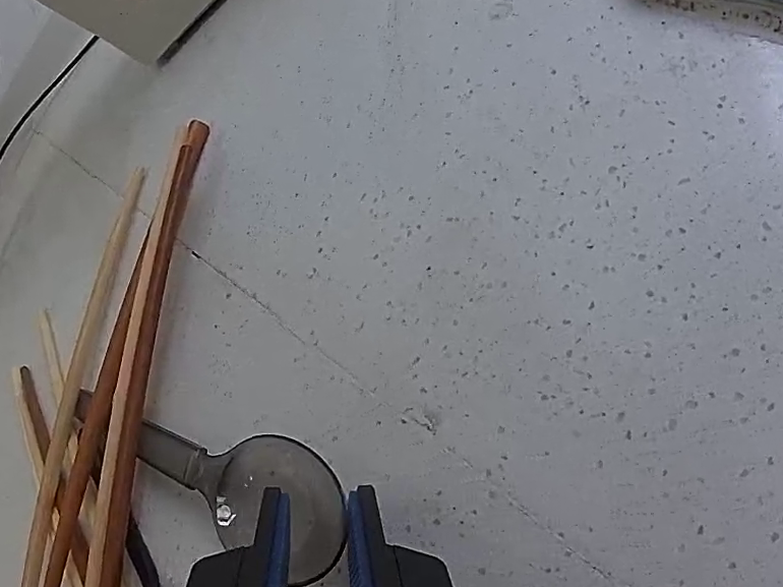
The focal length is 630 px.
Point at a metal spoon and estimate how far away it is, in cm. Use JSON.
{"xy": [263, 463], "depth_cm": 14.8}
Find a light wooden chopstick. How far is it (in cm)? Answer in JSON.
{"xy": [133, 187], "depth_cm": 26.1}
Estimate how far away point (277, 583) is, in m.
0.092
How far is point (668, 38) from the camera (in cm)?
10.9
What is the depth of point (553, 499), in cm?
10.4
